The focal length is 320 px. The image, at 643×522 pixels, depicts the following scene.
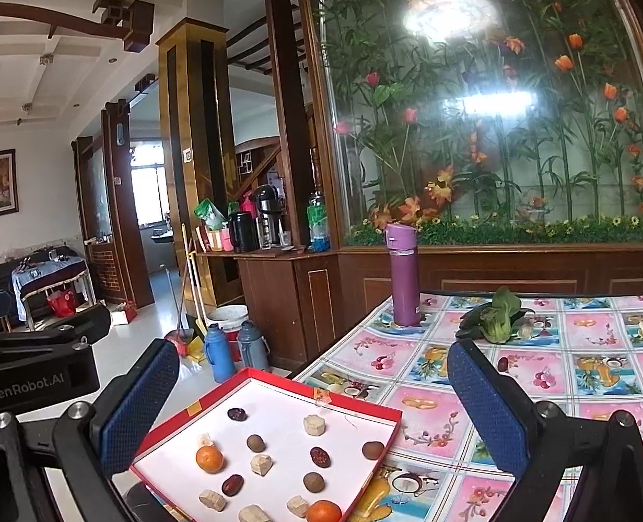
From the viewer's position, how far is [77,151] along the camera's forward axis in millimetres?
3597

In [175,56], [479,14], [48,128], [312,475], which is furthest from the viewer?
[48,128]

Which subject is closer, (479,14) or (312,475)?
(312,475)

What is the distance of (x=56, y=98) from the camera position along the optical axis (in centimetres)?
273.3

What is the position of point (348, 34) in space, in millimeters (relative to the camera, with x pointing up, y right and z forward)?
(1207, 151, 1407)

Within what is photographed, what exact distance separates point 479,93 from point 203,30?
6.768 ft

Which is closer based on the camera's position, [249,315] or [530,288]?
[530,288]

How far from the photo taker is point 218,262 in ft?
7.284

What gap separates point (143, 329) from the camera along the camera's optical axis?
2689 millimetres

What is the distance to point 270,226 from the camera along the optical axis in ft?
6.501

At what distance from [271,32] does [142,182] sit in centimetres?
415.6

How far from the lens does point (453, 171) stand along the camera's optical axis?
53.52 inches

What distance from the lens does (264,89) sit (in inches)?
165.80

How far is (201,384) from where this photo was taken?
176.4cm

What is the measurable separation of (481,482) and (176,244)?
2413 millimetres

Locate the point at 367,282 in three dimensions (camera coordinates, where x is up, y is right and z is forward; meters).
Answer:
(-0.112, 0.238, 1.638)

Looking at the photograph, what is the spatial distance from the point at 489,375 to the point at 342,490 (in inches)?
11.32

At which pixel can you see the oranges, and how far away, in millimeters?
[210, 459], 302 millimeters
